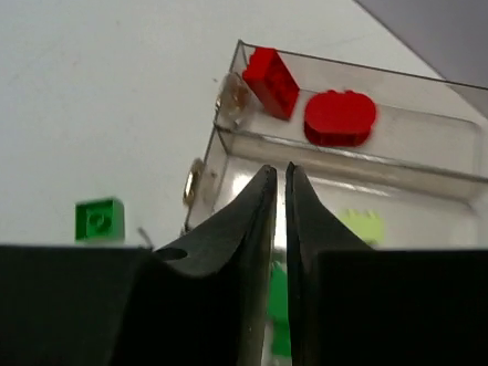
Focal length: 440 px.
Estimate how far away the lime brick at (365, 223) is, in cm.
33.2
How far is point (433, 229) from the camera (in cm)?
36.7
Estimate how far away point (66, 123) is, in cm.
40.0
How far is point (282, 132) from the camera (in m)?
0.399
